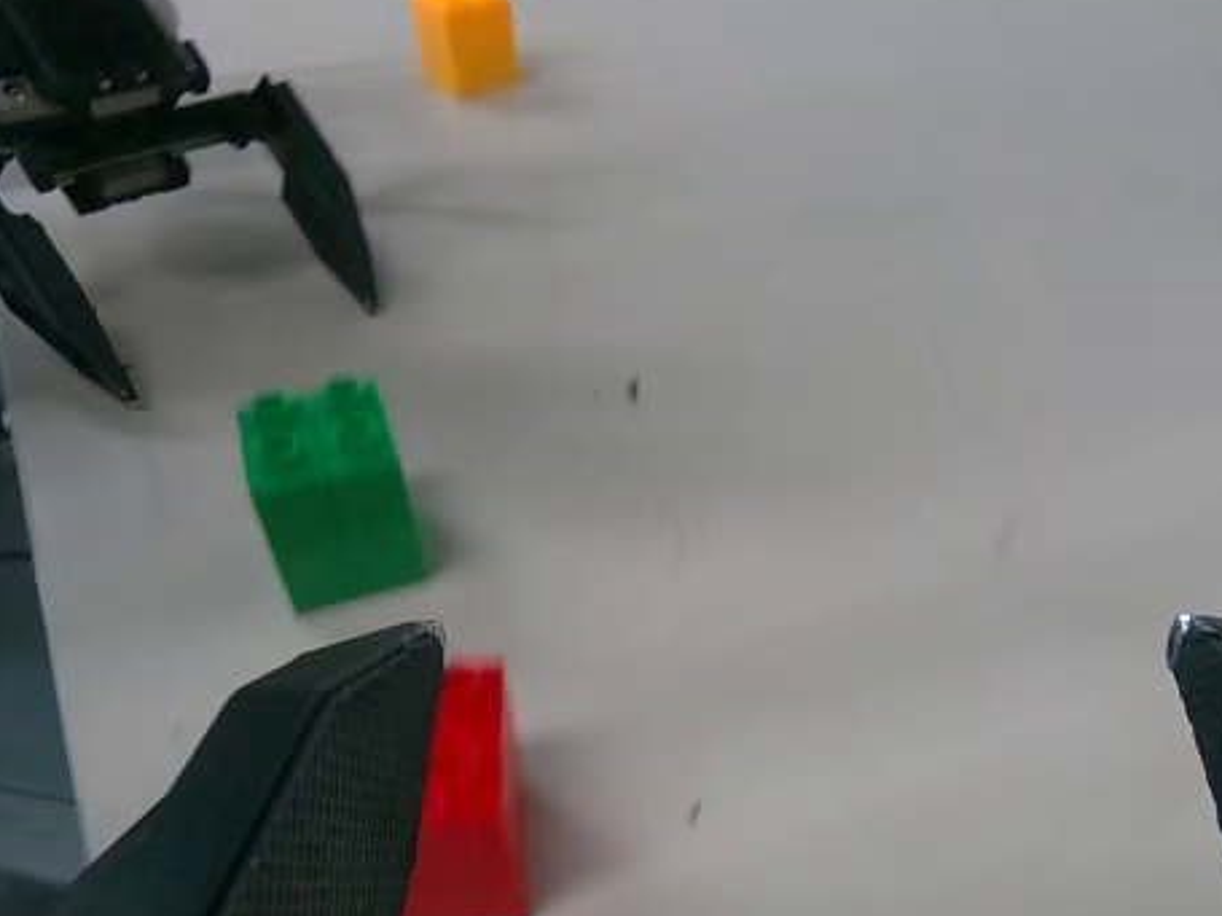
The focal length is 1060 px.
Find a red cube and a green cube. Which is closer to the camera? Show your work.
Red cube: pixel (468, 877), depth ~ 17.1 cm
Green cube: pixel (326, 479), depth ~ 21.6 cm
Compare the depths: 17.1 < 21.6
Closer: red cube
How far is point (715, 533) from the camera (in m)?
0.254
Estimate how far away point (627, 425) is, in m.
0.283
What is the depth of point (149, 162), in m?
0.312
